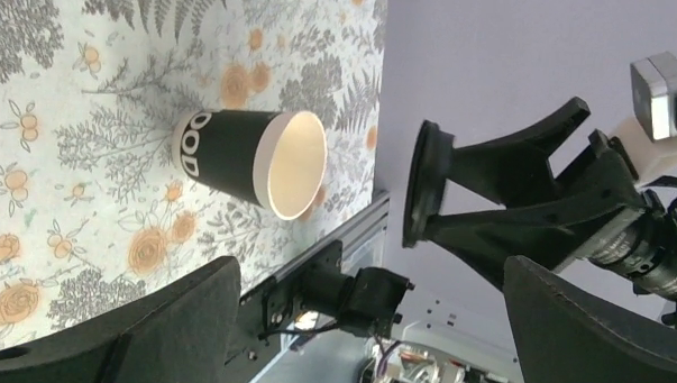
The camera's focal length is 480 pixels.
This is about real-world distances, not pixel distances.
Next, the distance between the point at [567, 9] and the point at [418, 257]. It's about 51.7 centimeters.
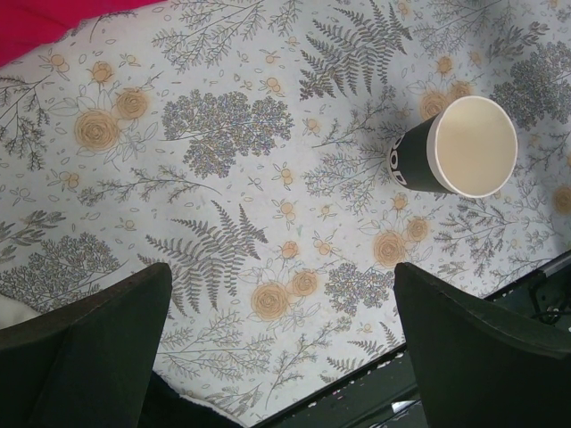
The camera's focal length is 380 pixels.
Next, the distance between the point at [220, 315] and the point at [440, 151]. It's about 27.4 centimeters.
